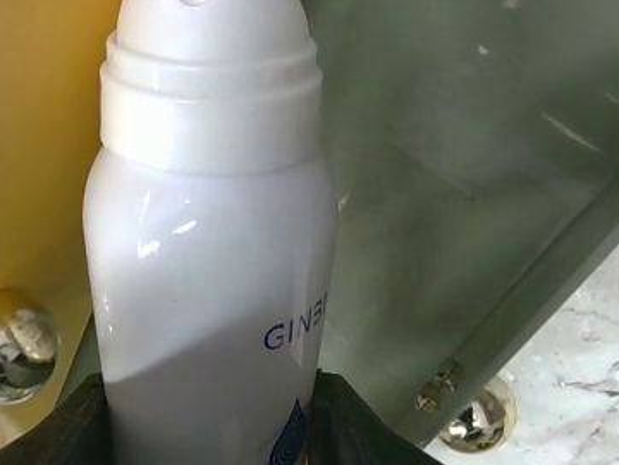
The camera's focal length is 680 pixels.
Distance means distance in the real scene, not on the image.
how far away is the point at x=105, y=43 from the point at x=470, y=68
approx. 11.7 cm
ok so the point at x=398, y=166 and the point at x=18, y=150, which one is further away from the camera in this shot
the point at x=398, y=166
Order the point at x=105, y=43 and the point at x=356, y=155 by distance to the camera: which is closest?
the point at x=105, y=43
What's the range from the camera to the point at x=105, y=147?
approx. 10.3 cm
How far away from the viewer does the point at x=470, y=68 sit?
approx. 19.2 cm
